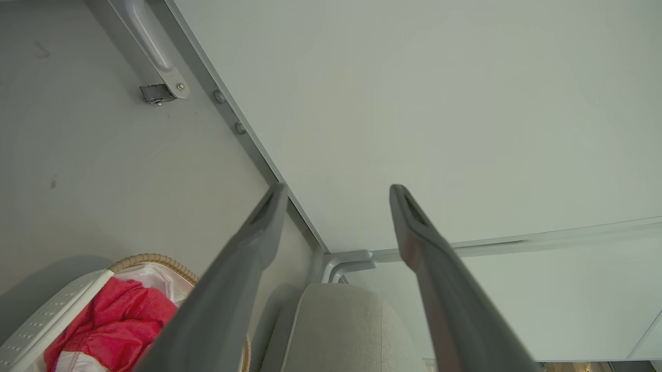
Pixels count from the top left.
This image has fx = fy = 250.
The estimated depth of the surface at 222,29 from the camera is 521mm.
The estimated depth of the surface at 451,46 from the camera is 469mm.
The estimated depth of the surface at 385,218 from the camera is 785mm.
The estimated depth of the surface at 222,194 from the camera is 633mm.
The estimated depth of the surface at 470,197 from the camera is 684mm.
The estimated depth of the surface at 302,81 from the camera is 564mm.
